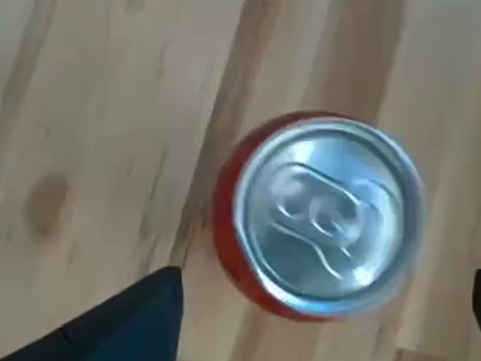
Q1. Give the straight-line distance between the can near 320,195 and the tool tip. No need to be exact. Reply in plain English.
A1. The distance from the fingertips to the can near 320,195 is 31 mm.

